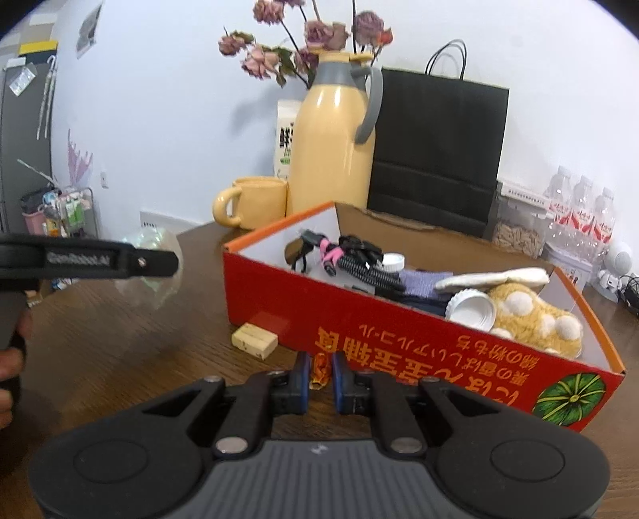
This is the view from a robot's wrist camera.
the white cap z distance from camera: 20.3 cm.
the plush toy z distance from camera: 18.9 cm.
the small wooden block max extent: 3.6 cm.
